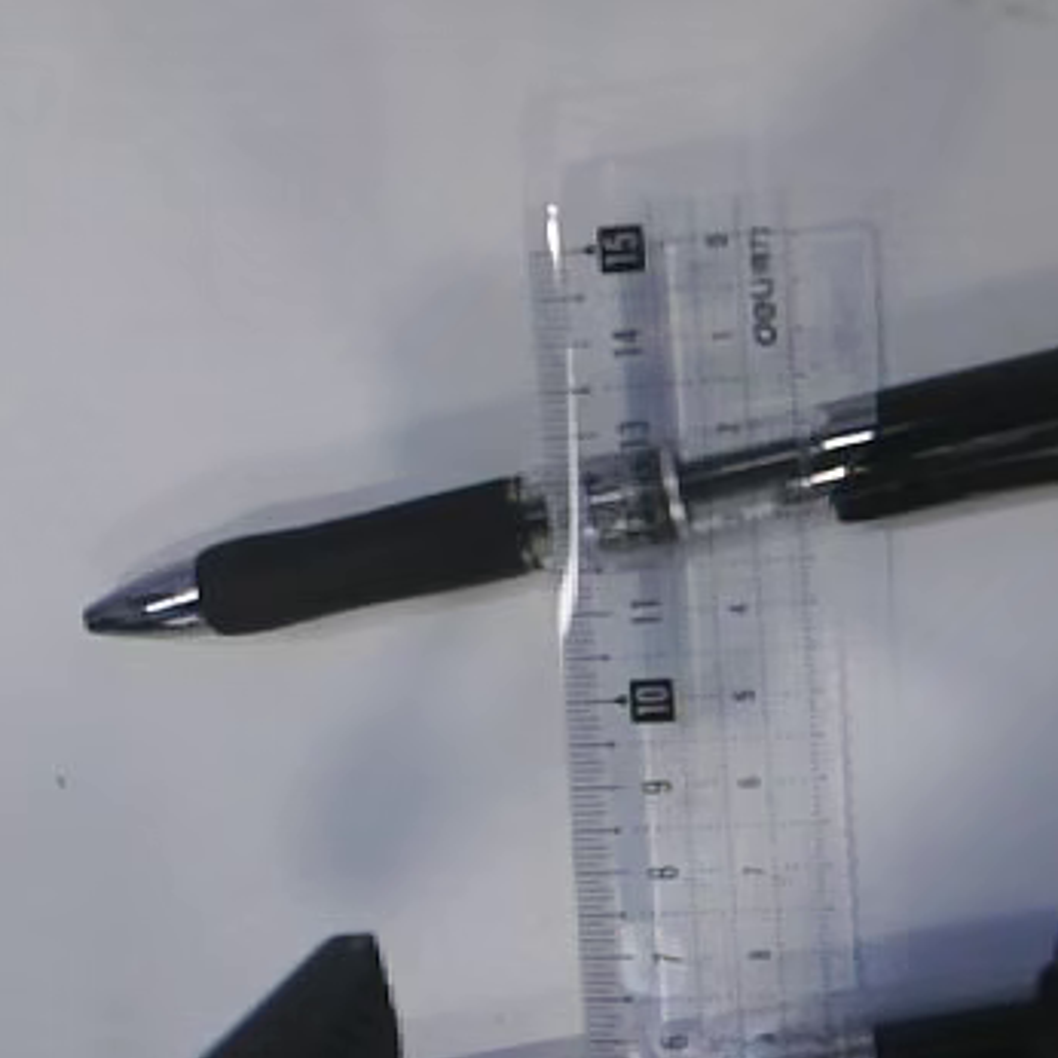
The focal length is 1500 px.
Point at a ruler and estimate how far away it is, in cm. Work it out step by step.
Location: (701, 325)
Endpoints: (572, 829), (844, 820)
Span in pixels = √((844 − 572)² + (829 − 820)²) = 272 px
Physical span ≈ 3.3 cm
Depth = focal length × physical span / span in pixels = 1500 × 3.3 / 272 = 18.2 cm
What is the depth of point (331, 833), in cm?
18.7
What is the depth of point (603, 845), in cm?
18.3
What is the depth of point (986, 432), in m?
0.164
